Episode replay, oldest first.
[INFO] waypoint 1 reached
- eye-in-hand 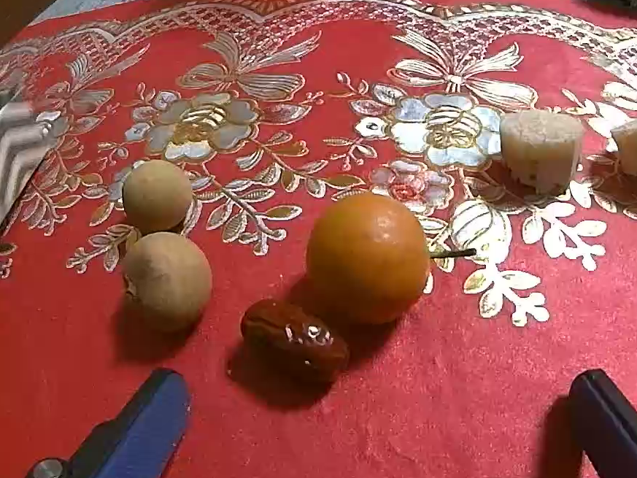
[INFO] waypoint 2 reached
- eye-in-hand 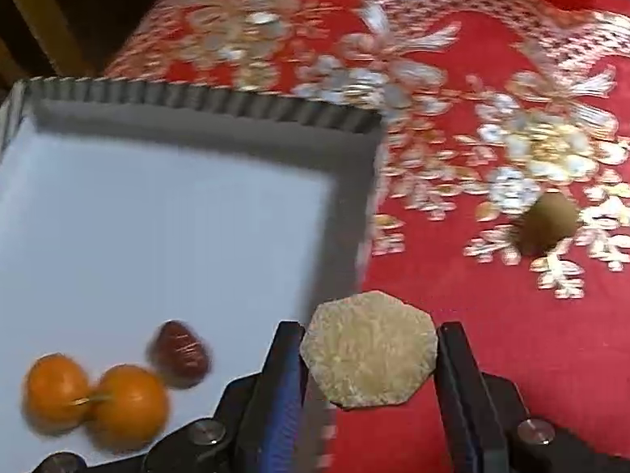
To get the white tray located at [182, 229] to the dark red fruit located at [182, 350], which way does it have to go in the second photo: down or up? Down.
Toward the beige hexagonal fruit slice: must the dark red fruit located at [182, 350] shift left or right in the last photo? Right.
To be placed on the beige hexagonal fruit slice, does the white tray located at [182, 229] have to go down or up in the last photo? Down.
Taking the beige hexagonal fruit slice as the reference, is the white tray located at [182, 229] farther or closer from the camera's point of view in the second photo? Farther.
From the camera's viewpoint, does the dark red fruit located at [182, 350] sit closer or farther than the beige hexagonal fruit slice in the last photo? Farther.
